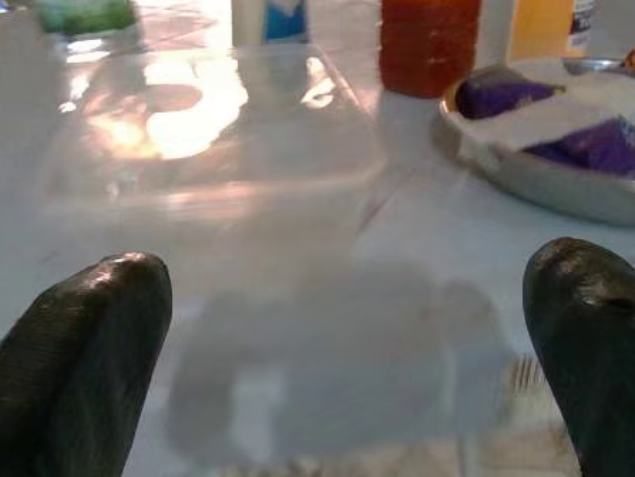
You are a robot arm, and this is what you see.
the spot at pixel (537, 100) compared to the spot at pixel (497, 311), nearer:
spot at pixel (497, 311)
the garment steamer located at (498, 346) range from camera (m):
no garment steamer in view
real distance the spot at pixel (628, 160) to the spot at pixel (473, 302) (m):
0.10
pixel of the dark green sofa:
no dark green sofa visible
